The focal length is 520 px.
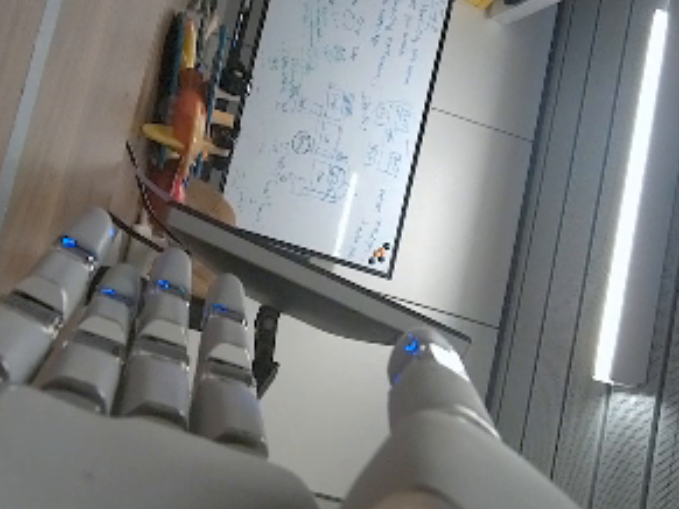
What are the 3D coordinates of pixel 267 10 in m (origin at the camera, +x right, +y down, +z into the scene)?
(-0.314, -0.916, 2.162)

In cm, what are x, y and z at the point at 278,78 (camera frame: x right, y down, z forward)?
(-26.5, -65.9, 214.6)

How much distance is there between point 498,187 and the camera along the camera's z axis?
103.99 inches

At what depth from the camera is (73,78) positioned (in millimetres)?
310

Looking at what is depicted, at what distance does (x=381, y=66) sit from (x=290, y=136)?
0.488 meters

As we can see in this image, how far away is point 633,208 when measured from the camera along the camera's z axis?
1864mm

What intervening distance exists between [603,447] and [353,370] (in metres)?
0.934

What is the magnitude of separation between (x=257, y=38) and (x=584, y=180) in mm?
1437

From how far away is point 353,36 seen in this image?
7.413 feet

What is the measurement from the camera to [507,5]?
8.636ft

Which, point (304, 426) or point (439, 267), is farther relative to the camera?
point (439, 267)

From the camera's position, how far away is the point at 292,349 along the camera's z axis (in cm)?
222.8

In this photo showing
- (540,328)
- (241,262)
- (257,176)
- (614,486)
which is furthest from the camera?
(540,328)

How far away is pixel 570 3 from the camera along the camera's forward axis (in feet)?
9.156

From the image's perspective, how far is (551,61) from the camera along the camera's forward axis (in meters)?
2.787

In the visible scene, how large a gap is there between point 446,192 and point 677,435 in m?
1.277

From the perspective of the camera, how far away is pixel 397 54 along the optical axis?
2310mm

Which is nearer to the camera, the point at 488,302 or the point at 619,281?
the point at 619,281

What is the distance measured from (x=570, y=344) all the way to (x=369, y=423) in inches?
33.25

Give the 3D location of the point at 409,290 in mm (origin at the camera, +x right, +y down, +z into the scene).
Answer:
(299, 161, 2447)

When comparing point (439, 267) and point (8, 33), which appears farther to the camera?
point (439, 267)

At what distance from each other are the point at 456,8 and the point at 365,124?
86.3 cm

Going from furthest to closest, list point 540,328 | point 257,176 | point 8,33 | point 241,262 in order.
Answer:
point 540,328 → point 257,176 → point 241,262 → point 8,33
